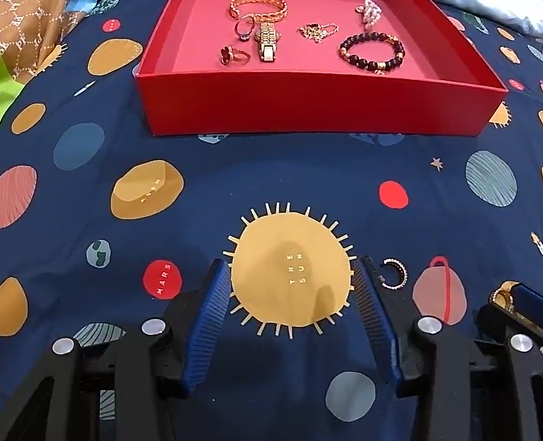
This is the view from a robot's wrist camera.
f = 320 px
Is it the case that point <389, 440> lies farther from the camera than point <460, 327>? No
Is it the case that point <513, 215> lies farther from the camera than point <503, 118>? No
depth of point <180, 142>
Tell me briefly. 7.5 inches.
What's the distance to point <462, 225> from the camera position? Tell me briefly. Estimated at 6.9 inches.
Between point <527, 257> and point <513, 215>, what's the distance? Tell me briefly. ~1.3 inches
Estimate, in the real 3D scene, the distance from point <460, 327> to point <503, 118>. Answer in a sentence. It comes to 7.9 inches.
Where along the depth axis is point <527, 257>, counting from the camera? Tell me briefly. 6.5 inches or so.
